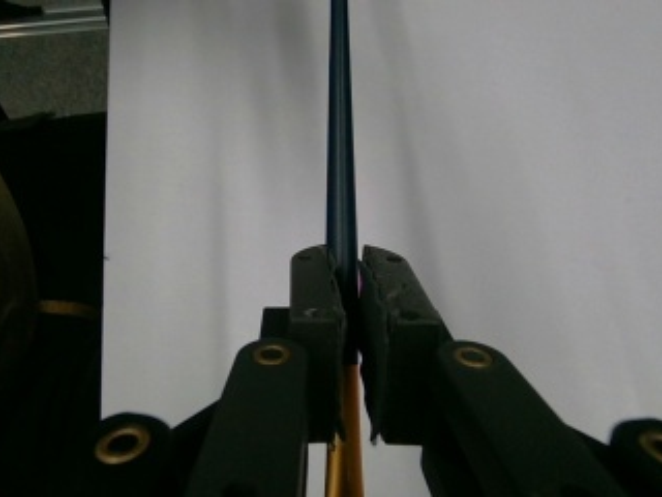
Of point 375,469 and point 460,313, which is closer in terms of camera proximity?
point 375,469

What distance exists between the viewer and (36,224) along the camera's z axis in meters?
0.360

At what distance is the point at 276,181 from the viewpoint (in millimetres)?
264

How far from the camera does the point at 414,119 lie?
28.4 centimetres

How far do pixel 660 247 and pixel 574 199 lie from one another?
51mm

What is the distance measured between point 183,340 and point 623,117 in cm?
29.7

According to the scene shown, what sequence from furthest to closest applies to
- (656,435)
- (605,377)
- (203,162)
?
(203,162) > (605,377) > (656,435)

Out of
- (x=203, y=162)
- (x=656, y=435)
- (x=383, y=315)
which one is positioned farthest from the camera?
(x=203, y=162)

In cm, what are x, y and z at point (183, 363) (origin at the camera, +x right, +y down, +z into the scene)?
(-7.6, 5.9, 22.6)

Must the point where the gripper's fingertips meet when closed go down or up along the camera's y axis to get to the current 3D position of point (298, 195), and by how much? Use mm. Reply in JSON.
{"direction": "up", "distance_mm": 37}

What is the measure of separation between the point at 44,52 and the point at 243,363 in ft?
3.936

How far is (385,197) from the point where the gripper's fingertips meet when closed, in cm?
15.8

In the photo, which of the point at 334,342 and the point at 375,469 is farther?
the point at 375,469

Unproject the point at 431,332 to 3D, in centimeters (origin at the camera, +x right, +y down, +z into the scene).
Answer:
(1.6, 1.4, 7.4)

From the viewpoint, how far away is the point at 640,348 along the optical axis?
24.0 cm

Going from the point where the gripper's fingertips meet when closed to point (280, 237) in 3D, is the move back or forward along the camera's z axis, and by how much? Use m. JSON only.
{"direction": "forward", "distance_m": 0.139}

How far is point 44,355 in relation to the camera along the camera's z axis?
332mm

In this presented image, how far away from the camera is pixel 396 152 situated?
27.5 centimetres

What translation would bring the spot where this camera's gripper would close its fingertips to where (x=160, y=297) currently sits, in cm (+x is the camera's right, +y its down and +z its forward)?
(-9.3, 2.0, 12.4)

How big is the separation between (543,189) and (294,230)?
0.482ft

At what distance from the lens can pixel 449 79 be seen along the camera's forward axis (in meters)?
0.296

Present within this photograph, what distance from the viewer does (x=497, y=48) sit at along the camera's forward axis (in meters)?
0.307

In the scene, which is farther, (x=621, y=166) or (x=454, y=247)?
(x=621, y=166)

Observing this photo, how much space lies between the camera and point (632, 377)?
0.235 metres

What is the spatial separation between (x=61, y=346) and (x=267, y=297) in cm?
21.1

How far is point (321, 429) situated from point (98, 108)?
1.049 meters

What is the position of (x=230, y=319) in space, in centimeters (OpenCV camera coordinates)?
(-5.3, 3.8, 23.5)
